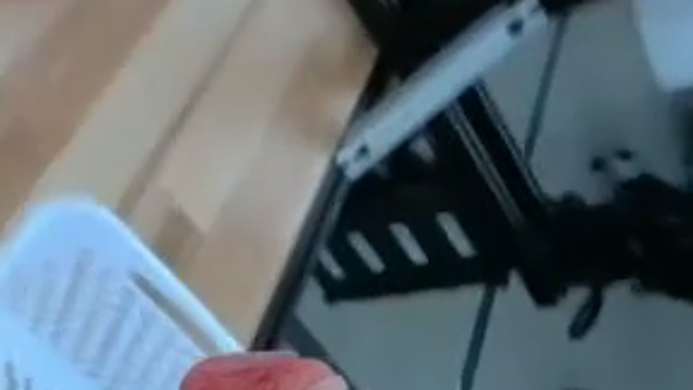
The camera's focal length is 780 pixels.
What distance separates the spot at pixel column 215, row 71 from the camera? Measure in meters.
about 0.430 m
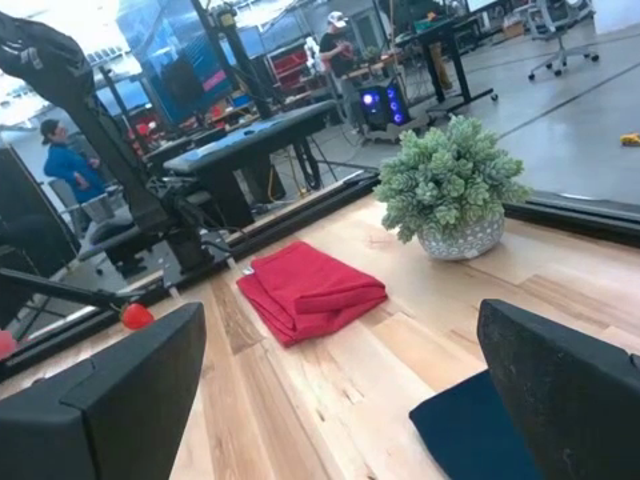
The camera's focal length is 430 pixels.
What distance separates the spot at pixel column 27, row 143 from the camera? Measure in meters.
about 3.682 m
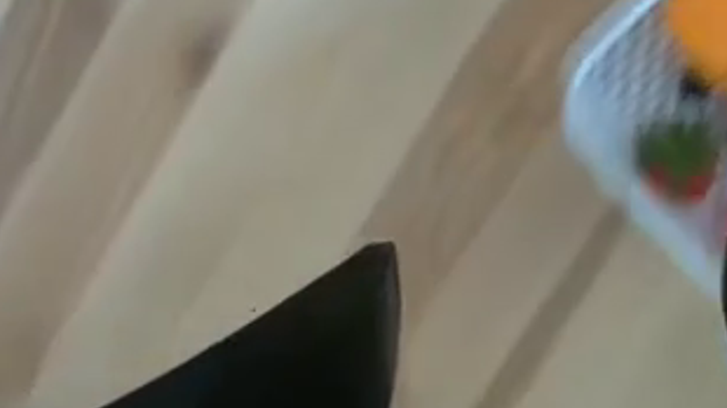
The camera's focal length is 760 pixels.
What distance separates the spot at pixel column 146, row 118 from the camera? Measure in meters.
about 0.335 m
